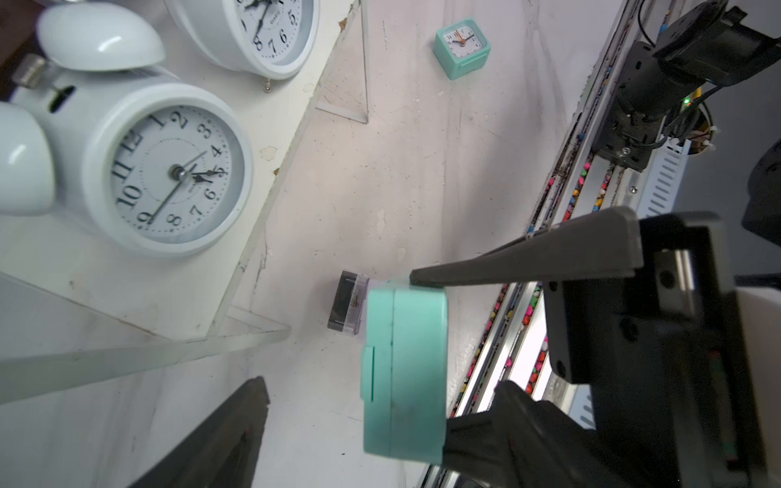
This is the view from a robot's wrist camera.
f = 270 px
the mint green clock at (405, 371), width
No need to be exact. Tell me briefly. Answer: Approximately 32 millimeters.
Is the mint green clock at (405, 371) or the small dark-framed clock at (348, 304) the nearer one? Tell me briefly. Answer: Closer: the mint green clock
